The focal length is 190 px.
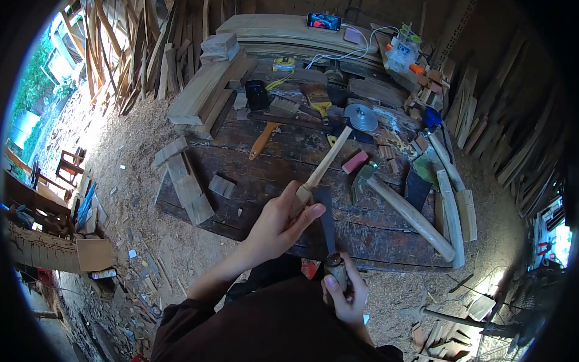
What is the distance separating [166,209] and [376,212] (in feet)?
1.53

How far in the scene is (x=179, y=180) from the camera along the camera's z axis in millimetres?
333

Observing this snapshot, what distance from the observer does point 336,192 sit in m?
0.39

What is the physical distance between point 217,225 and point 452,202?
557 millimetres

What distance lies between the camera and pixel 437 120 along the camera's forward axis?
0.41m

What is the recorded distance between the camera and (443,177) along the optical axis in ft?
1.19

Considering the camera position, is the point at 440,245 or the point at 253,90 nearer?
the point at 440,245

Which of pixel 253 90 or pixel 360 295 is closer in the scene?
pixel 360 295

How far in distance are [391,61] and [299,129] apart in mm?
510

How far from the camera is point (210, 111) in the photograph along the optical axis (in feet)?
1.34

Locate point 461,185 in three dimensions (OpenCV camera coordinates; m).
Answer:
(0.511, 0.010, 0.383)

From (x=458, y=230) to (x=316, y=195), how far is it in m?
0.40

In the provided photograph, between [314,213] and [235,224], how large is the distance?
0.19 m

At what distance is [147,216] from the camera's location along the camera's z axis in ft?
3.80

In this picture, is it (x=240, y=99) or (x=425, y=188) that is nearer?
(x=425, y=188)

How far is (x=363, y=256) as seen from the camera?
34.2 cm

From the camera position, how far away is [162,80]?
1.45 m

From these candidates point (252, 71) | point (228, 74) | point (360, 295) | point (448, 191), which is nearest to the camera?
point (360, 295)

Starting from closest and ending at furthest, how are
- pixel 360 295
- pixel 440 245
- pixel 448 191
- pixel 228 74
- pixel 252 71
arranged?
pixel 360 295
pixel 440 245
pixel 448 191
pixel 228 74
pixel 252 71

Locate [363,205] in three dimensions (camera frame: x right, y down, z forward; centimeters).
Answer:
(16.0, 5.2, 38.2)

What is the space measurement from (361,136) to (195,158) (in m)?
0.40

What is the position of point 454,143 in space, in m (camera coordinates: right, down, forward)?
(1.895, -0.445, 1.516)

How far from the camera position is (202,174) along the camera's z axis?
38.2 cm
